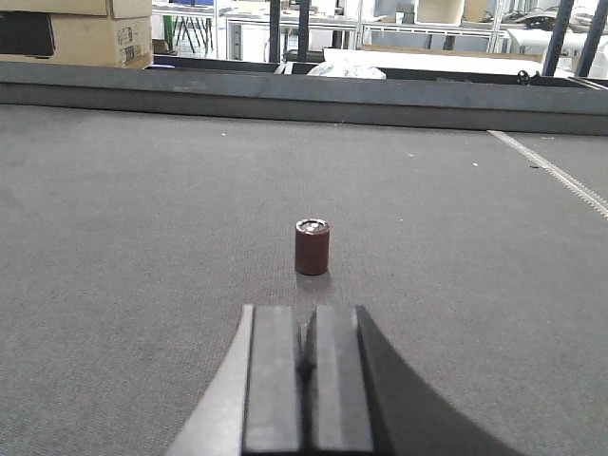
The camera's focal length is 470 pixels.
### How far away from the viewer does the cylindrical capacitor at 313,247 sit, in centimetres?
39.9 centimeters

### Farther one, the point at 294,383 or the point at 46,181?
the point at 46,181

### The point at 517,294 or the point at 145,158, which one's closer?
the point at 517,294

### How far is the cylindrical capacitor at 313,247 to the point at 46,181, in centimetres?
36.5 centimeters

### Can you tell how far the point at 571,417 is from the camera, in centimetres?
28.6 centimeters

